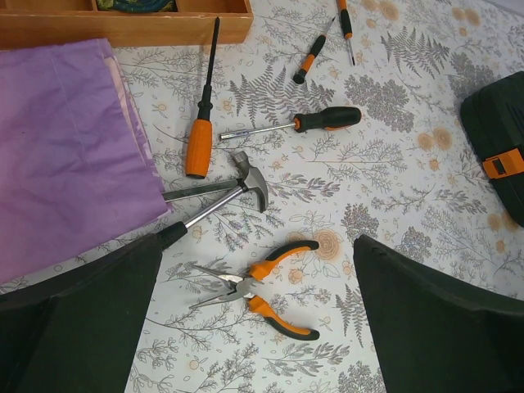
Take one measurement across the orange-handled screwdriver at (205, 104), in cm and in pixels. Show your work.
Real size ≈ 18.6 cm
Endpoints: (195, 178), (218, 17)
Apparent size = √((218 - 195)² + (178 - 17)²) = 163 px
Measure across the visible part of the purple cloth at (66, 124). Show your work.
Real size ≈ 20.4 cm
Endpoints: (56, 45), (84, 251)
Apparent size = √((84 - 56)² + (251 - 45)²) = 208 px
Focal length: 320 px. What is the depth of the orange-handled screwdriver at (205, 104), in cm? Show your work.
Distance from the camera = focal length · real size / apparent size = 320 · 18.6 / 163 = 36.5 cm
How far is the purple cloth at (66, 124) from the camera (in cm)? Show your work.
Distance from the camera = focal length · real size / apparent size = 320 · 20.4 / 208 = 31.4 cm
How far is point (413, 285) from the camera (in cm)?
9.1
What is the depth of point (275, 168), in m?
0.40
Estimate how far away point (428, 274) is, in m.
0.10
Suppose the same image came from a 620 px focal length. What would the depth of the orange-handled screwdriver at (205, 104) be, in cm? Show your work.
Distance from the camera = focal length · real size / apparent size = 620 · 18.6 / 163 = 70.7 cm
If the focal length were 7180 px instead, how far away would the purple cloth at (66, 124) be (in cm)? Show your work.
Distance from the camera = focal length · real size / apparent size = 7180 · 20.4 / 208 = 704.2 cm
